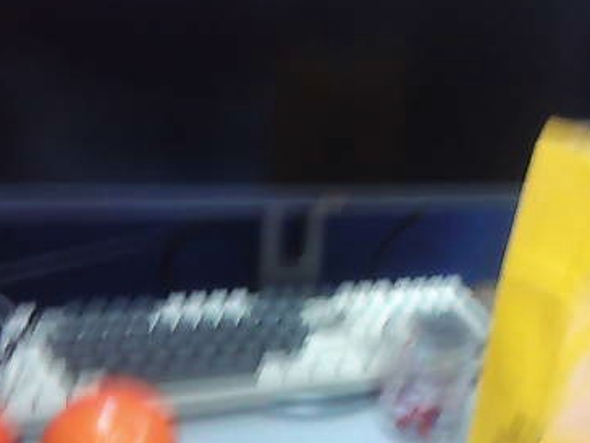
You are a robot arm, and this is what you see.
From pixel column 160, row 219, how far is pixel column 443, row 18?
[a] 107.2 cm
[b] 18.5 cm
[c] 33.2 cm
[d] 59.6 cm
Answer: [c]
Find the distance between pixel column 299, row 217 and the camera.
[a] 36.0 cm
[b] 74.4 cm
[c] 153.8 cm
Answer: [b]
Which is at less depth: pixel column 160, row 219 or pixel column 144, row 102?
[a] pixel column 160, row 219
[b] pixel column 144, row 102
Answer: [b]
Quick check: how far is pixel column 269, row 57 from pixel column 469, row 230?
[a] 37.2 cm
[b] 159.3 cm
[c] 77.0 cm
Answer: [a]
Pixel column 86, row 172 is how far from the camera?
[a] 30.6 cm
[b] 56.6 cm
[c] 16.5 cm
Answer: [b]
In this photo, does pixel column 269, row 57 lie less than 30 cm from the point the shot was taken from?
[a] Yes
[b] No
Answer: [b]
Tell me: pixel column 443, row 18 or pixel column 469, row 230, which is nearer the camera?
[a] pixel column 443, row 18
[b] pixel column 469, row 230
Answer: [a]
